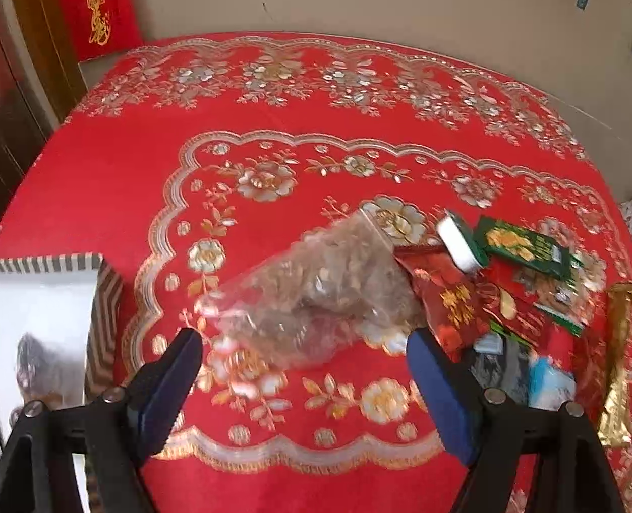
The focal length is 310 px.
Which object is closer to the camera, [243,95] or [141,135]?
[141,135]

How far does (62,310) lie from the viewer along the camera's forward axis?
172mm

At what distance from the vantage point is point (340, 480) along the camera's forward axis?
149mm

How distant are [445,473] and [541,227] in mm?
258

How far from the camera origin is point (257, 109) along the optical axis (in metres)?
0.303

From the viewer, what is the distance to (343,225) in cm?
22.5

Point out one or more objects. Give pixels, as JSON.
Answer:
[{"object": "dark reddish packet", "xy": [26, 367]}]

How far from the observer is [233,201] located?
0.238 m

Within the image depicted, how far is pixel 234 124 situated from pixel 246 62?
15.6 centimetres

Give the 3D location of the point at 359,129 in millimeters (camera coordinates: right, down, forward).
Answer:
(46, -131, 301)

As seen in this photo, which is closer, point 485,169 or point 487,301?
point 487,301

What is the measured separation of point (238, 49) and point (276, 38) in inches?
2.92

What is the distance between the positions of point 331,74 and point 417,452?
41.7 centimetres

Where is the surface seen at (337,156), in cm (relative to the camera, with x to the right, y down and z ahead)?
(2.0, -9.1, 27.5)

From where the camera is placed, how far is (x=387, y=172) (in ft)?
0.896

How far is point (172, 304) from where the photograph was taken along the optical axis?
7.54 inches

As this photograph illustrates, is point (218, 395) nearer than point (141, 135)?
Yes

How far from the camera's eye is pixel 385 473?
0.152 m
